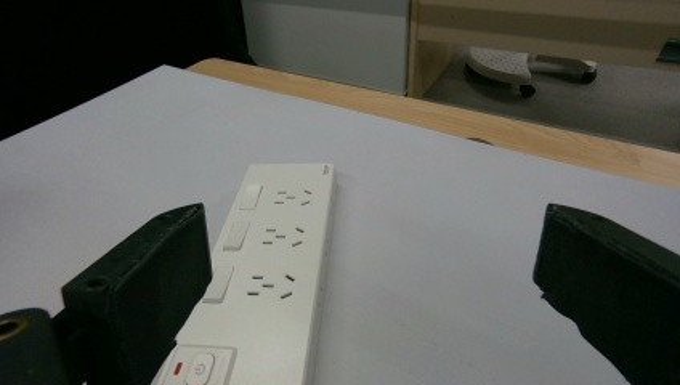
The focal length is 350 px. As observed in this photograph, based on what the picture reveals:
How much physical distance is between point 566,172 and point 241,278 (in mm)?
314

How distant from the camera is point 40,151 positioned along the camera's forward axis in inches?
17.37

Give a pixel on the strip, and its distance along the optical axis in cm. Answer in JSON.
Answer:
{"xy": [273, 257], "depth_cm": 25.6}

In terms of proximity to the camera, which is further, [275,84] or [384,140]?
[275,84]

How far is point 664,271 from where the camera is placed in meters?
0.062

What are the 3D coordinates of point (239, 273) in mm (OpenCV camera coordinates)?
(-71, 58, 248)

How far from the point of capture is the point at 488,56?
1.776 metres

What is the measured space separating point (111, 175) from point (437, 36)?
53.02 inches

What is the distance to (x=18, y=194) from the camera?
377 mm

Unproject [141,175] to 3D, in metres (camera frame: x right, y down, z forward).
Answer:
(-0.219, -0.018, 0.385)

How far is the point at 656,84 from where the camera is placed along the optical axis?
5.496 ft

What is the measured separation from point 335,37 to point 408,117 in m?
1.288

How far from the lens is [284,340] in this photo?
0.686ft

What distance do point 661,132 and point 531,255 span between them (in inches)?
64.25

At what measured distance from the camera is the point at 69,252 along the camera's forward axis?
1.006ft

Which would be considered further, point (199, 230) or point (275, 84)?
point (275, 84)

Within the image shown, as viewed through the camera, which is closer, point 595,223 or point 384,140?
point 595,223

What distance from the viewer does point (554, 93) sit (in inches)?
66.07
